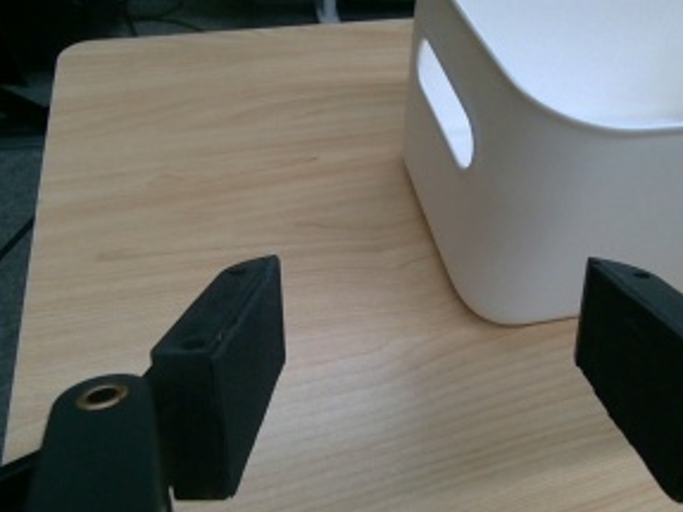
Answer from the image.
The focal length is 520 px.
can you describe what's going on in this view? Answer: the gripper's two dark jaws are open above a light wood-look tabletop. a white bin with a cutout handle sits toward the upper right, partly out of frame. the rest of the tabletop in view is clear, and the floor beyond it is dark.
Depth reading at the point at <393, 210> in cm? Answer: 33.9 cm
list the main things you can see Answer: white bin, tabletop, black gripper jaws, dark floor
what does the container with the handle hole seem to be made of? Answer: it looks like it's made of smooth plastic.
